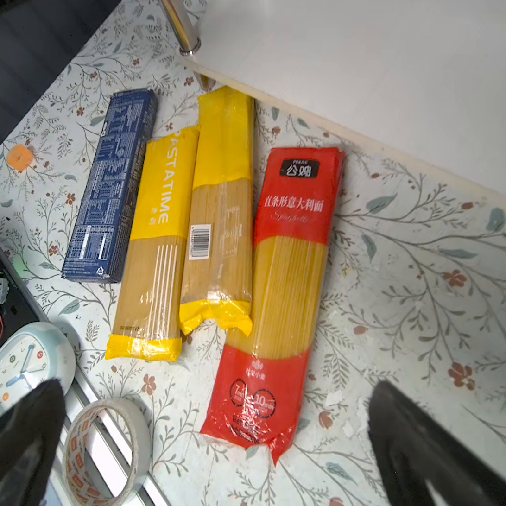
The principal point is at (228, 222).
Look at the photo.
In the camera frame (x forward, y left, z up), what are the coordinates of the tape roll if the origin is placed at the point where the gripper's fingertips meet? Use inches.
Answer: (8.7, 5.4, -7.8)
